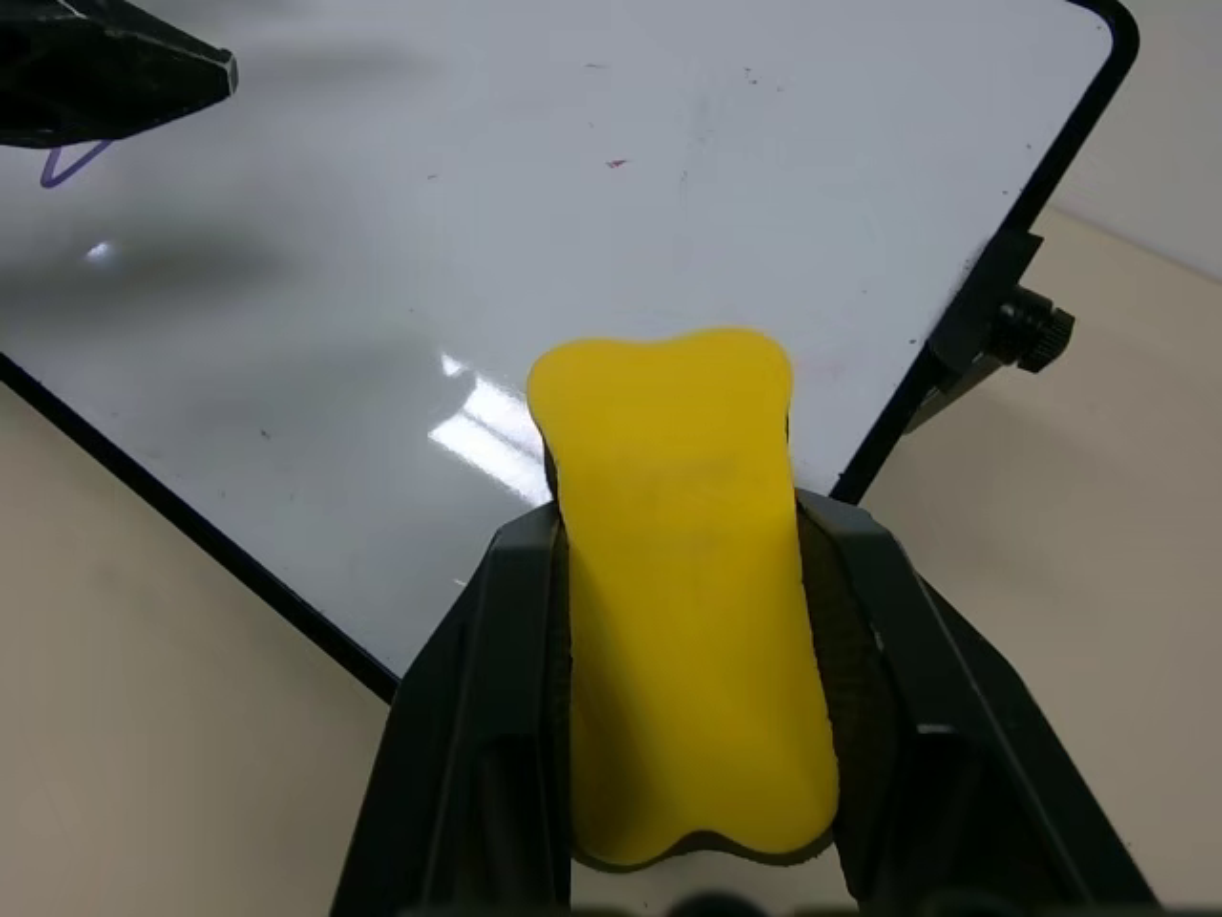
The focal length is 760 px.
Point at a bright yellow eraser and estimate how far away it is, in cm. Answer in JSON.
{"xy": [697, 725], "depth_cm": 8.1}
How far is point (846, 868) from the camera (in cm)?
7.4
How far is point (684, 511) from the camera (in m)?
0.091
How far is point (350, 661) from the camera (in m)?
0.117
